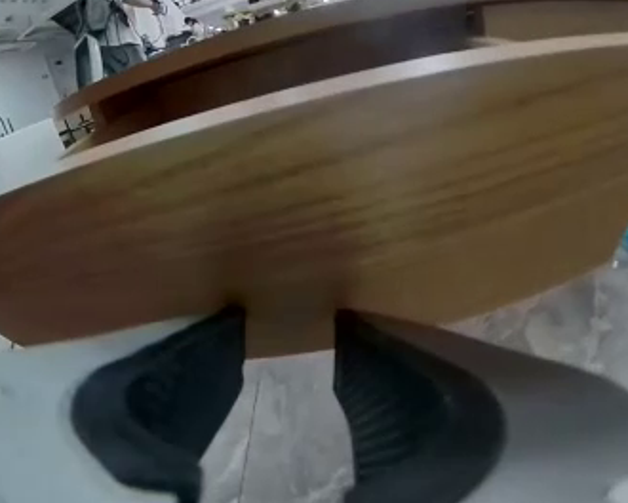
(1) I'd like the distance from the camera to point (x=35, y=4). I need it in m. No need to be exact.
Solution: 2.29 metres.
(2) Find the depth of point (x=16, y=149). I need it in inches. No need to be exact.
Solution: 59 inches.
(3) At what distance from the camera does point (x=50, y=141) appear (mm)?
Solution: 1820 millimetres.
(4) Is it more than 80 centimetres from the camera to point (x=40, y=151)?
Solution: Yes.
